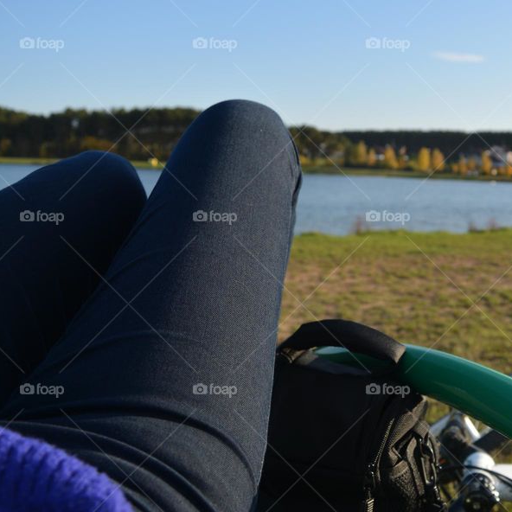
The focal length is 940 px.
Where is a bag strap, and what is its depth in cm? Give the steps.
Location: (345, 339)
Edges: (285, 339), (405, 347)
Size in pixels = sqrt((405 - 285)^2 + (347 - 339)^2) = 120 px
True size ≈ 14.8 cm
Distance = focal length * true size / size in pixels = 940 * 14.8 / 120 = 115.9 cm
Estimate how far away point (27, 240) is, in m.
1.219
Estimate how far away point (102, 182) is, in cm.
130.2
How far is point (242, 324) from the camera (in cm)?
108.7
